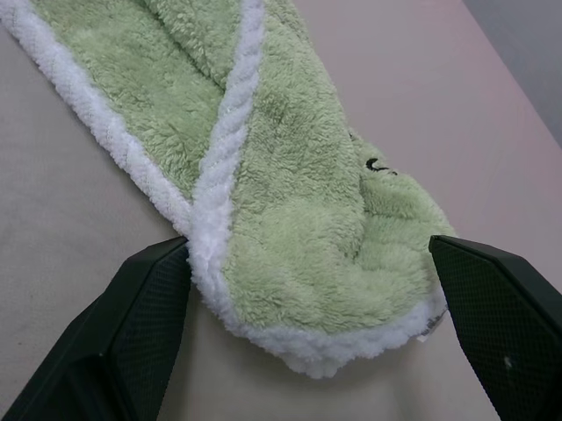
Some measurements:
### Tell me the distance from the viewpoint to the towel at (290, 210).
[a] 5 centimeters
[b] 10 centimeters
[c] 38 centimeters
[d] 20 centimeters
[b]

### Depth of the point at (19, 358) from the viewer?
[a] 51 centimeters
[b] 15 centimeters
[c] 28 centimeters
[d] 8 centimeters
[d]

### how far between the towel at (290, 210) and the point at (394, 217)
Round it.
3 centimeters

